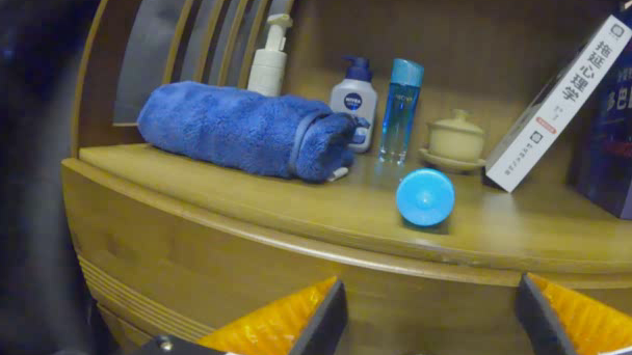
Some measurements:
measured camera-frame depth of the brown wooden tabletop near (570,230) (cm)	17
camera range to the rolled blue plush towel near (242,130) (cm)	23
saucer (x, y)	(451,165)
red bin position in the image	Not in view.
